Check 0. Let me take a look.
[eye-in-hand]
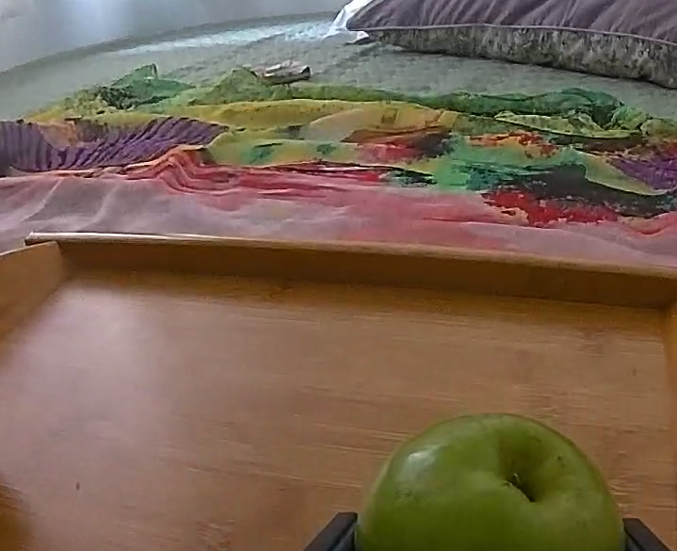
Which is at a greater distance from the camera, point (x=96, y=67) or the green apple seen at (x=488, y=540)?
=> point (x=96, y=67)
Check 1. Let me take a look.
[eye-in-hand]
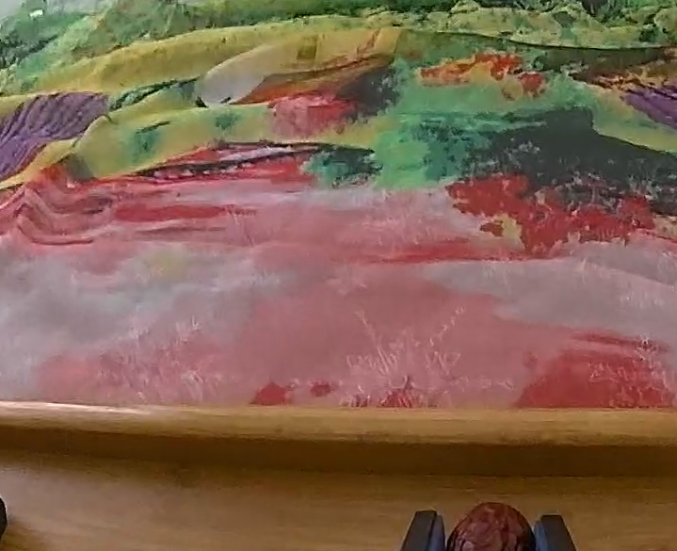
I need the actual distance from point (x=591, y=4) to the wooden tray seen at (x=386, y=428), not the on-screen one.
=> 33.0 cm
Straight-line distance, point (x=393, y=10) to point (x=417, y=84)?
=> 13.7 cm
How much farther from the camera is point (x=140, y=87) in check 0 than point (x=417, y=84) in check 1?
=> 54.7 cm
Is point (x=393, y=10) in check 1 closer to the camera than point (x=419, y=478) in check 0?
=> no
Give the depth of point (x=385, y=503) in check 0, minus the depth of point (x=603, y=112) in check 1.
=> -18.4 cm
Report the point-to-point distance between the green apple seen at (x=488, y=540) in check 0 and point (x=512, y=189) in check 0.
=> 34.8 cm
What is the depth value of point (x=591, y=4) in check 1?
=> 39.4 cm
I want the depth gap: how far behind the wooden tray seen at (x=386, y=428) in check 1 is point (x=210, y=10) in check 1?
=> 33.4 cm
